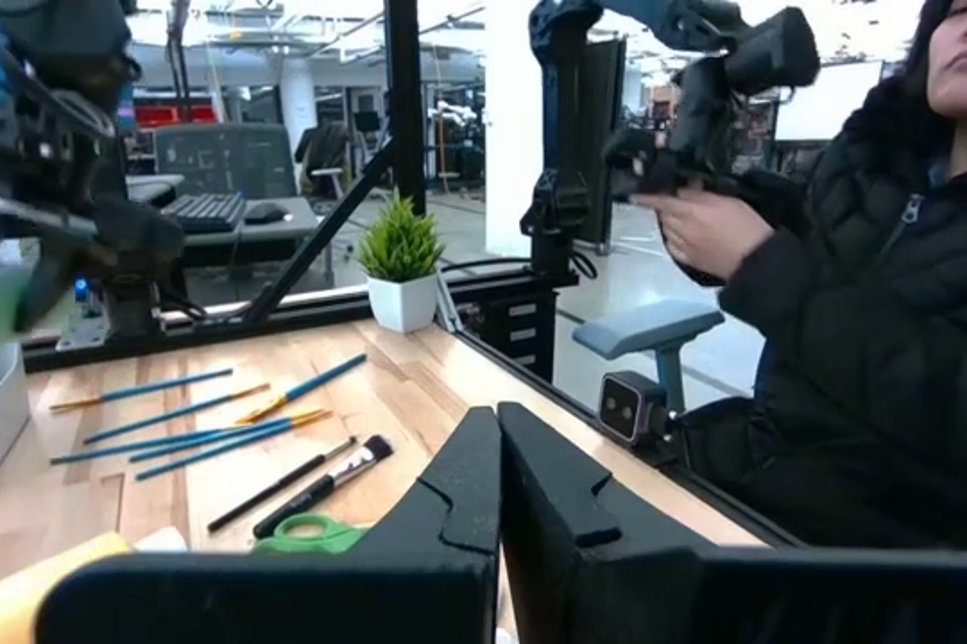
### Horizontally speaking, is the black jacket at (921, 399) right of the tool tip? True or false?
True

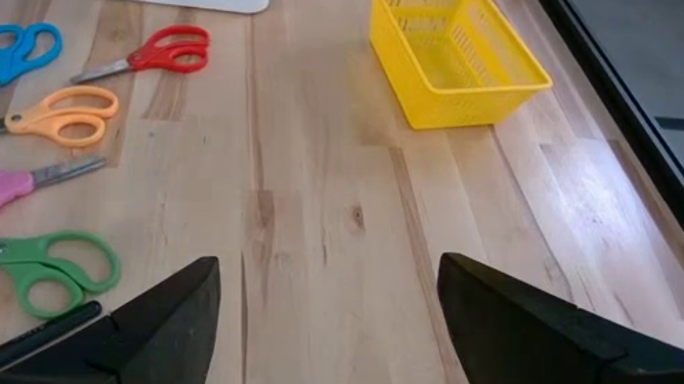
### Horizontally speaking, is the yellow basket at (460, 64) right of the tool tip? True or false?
True

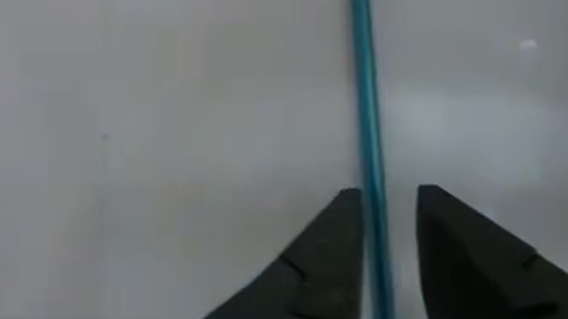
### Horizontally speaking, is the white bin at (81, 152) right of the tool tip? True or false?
False

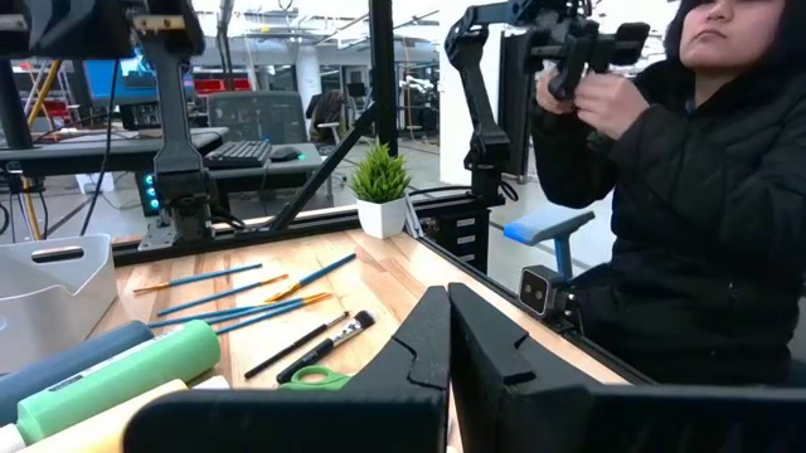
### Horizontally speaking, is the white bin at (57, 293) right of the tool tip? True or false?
False

